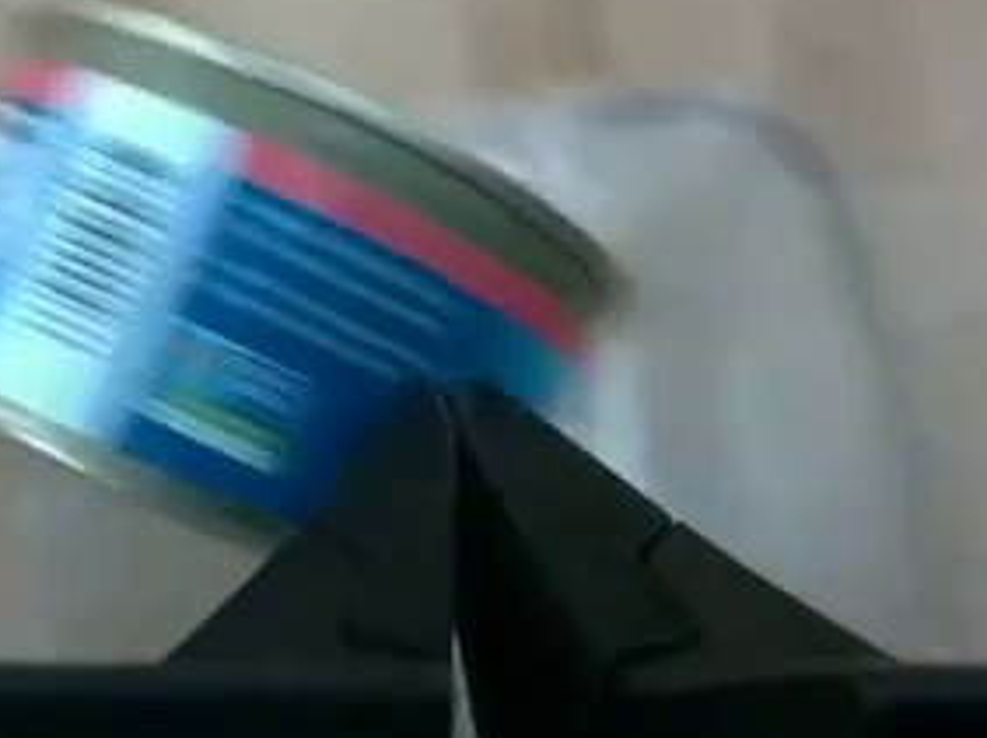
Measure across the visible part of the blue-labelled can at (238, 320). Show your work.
Real size ≈ 4.5 cm
Edge pixels: (148, 502), (353, 93)
Apparent size = sqrt((353 - 148)^2 + (502 - 93)^2) = 457 px
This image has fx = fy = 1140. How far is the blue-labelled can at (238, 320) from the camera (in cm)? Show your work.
Depth = focal length * real size / apparent size = 1140 * 4.5 / 457 = 11.2 cm
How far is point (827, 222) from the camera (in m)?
0.198
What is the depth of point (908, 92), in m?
0.206
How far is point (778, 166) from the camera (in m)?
0.202
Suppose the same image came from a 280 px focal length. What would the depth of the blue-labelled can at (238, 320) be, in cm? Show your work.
Depth = focal length * real size / apparent size = 280 * 4.5 / 457 = 2.8 cm
